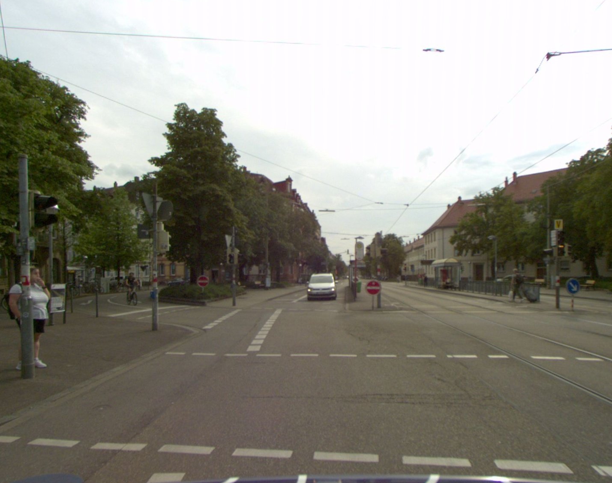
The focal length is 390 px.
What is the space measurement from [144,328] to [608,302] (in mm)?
26111

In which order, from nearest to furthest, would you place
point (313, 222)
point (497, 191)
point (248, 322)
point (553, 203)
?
point (248, 322)
point (553, 203)
point (313, 222)
point (497, 191)

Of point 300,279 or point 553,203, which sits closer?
point 553,203

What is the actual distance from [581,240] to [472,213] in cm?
2595

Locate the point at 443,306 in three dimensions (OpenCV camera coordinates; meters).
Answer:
(7.02, 3.35, 19.75)

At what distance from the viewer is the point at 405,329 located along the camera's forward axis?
37.1ft

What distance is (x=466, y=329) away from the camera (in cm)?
1141

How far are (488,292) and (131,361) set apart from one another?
86.7ft

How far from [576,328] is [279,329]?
871 centimetres

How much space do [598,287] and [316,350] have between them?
3501 centimetres

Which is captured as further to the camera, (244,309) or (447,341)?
(244,309)

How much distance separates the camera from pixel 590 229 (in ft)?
106

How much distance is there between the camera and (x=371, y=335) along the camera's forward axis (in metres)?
10.6

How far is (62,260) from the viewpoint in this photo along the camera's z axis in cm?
3950

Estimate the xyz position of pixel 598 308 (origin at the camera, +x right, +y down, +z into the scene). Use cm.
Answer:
(1392, 326, 1843)

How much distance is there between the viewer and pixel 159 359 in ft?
26.1

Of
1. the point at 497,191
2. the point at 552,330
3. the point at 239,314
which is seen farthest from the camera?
the point at 497,191

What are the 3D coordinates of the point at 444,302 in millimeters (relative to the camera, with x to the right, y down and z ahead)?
(8103, 3621, 22639)

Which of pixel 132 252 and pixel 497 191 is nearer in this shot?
pixel 132 252

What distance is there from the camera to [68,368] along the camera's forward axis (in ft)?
22.4

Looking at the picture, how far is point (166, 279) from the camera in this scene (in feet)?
223

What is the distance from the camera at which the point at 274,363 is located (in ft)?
23.9

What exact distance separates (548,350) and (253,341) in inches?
263
